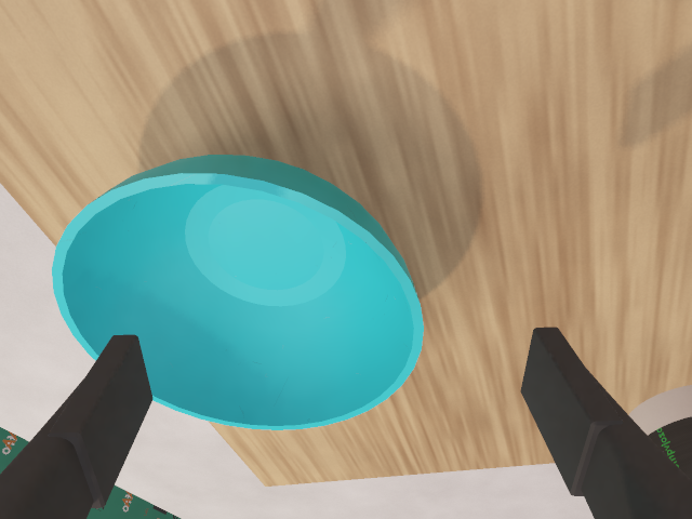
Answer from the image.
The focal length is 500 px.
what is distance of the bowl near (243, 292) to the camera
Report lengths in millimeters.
204

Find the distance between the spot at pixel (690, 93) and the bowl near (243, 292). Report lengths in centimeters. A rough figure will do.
17

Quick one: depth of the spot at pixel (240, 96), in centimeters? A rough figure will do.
15

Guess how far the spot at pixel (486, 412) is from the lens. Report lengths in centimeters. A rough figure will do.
25

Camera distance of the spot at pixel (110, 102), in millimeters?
159

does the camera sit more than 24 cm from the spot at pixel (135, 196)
no

